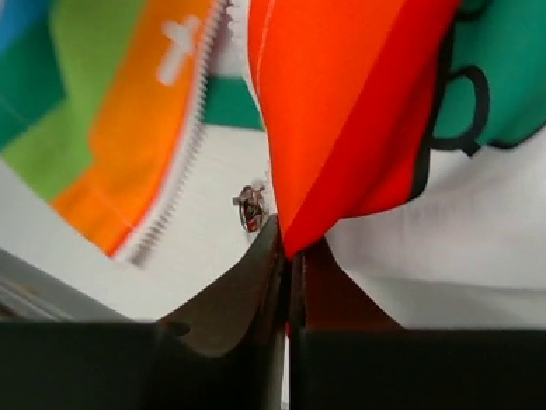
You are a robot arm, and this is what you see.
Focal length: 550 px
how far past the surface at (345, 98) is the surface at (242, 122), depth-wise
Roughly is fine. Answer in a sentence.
The camera's distance to the surface at (242, 122) is greater than its distance to the surface at (345, 98) by 13 centimetres.
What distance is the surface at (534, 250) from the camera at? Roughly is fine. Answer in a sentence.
The surface at (534, 250) appears at a camera distance of 19 centimetres.
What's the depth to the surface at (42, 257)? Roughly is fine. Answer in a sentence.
In this image, the depth of the surface at (42, 257) is roughly 31 centimetres.
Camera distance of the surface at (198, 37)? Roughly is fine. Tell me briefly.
The depth of the surface at (198, 37) is 24 centimetres.
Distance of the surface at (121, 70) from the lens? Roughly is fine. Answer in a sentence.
Measured from the camera, the surface at (121, 70) is 25 centimetres away.
